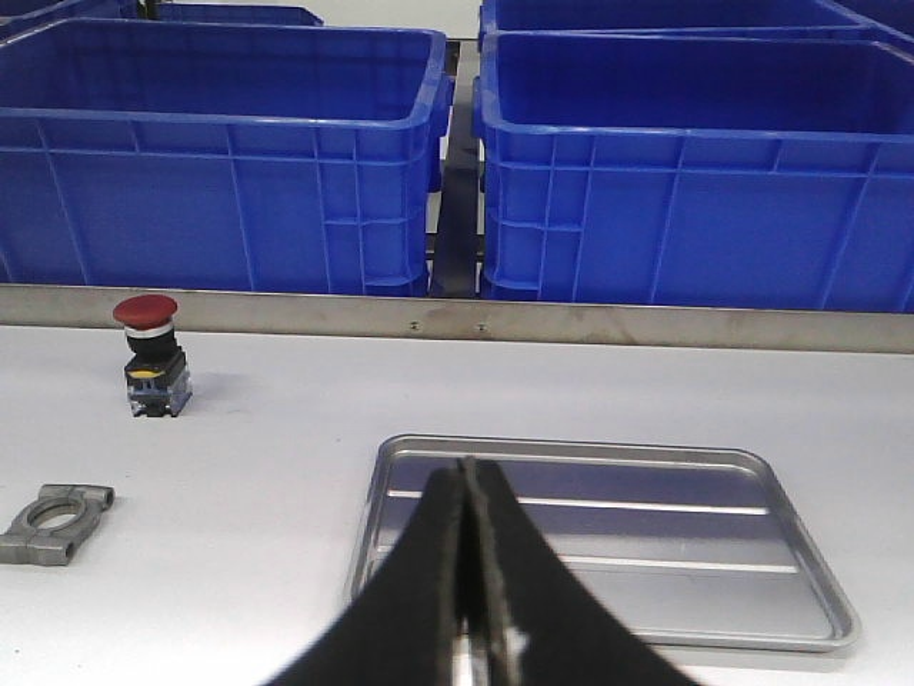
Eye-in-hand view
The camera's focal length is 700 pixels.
What is the remaining forward travel for the fingers to reach the silver-grey tray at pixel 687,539?
=> In the gripper's forward direction, the gap from the tips to the silver-grey tray measures 21.9cm.
Find the gripper-frame vertical offset from the pointing axis to the grey metal clamp block.
=> For the arm to point straight at the grey metal clamp block, its up/down shift in the gripper's own frame is 15.4cm down.
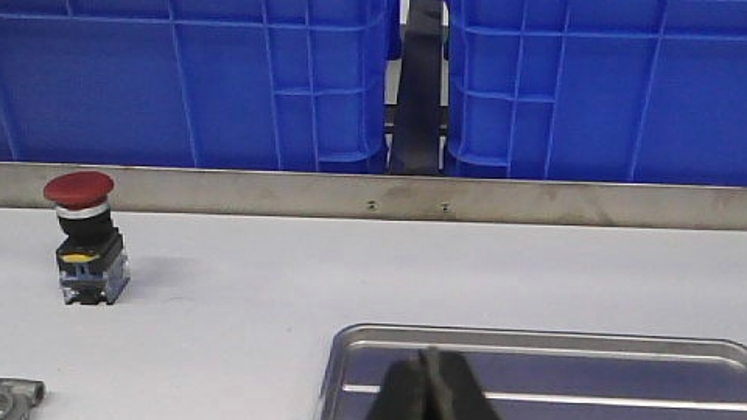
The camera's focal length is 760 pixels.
What is the remaining forward travel for the fingers to reach the red-capped push button at pixel 73,192?
=> In the gripper's forward direction, the gap from the tips to the red-capped push button at pixel 73,192 measures 32.7cm.
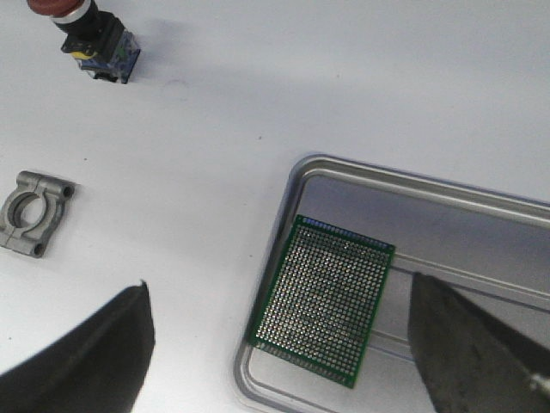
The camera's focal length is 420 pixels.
What is the remaining forward travel for the fingers to reach the grey metal clamp block?
=> In the gripper's forward direction, the gap from the tips to the grey metal clamp block measures 14.8cm.
